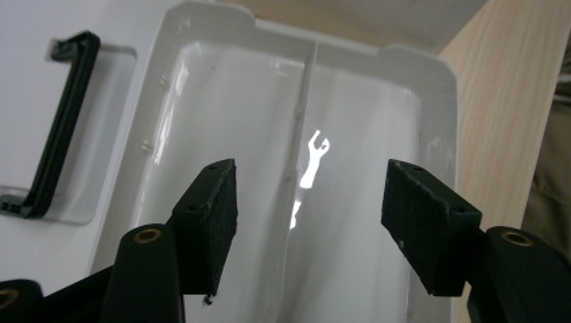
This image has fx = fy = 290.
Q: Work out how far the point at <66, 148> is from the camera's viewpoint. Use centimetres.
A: 15.5
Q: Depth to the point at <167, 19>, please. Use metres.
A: 0.158
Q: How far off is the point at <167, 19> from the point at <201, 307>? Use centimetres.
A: 16.2
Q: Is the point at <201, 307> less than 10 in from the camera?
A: Yes
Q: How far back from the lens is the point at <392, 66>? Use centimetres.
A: 18.3
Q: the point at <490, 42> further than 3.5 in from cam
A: Yes
